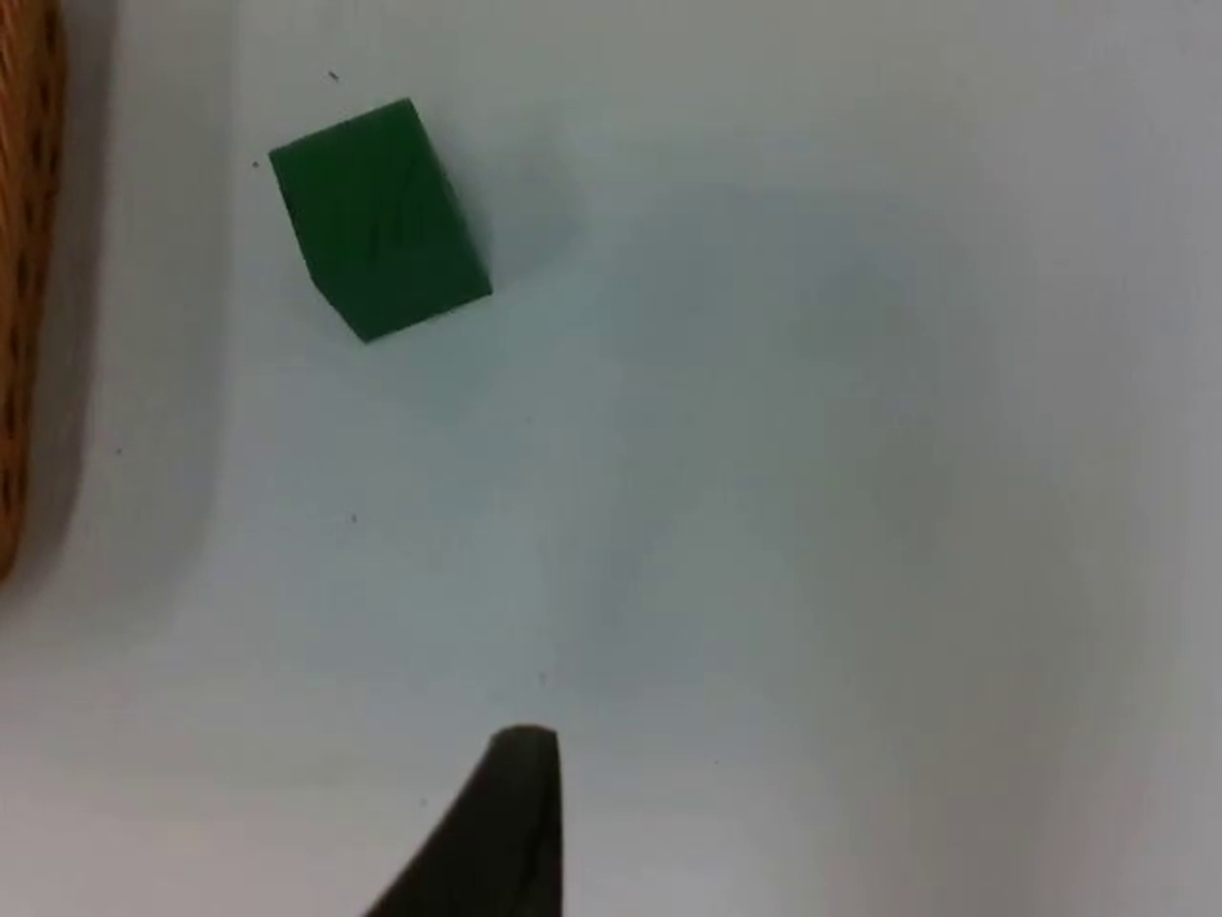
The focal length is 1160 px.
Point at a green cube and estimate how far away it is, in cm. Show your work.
Position in the image: (392, 258)
Edge pixels: (338, 124), (418, 322)
Apparent size = √((418 - 338)² + (322 - 124)²) = 214 px
Physical size ≈ 6.8 cm
Distance from the camera = focal length × physical size / apparent size = 1160 × 6.8 / 214 = 36.9 cm
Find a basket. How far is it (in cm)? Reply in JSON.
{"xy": [44, 104], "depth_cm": 41.2}
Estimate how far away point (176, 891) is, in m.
0.369
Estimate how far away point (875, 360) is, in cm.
38.5
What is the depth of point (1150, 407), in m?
0.371
